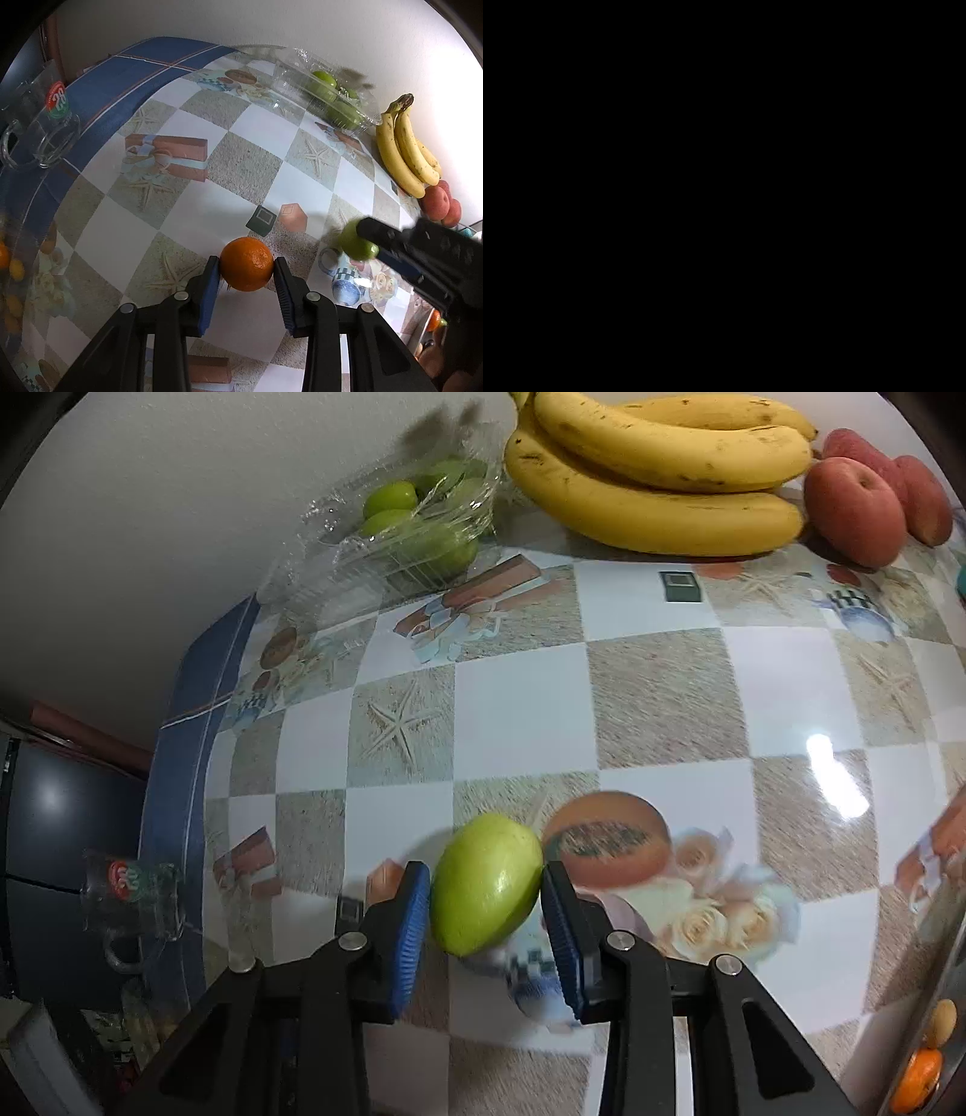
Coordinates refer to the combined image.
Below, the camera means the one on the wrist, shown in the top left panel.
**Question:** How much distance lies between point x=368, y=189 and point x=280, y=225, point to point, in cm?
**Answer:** 15 cm.

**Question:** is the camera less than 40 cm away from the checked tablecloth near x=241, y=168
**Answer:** Yes.

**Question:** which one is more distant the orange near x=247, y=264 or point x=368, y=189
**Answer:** Point x=368, y=189.

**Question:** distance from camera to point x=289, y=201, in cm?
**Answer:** 18 cm.

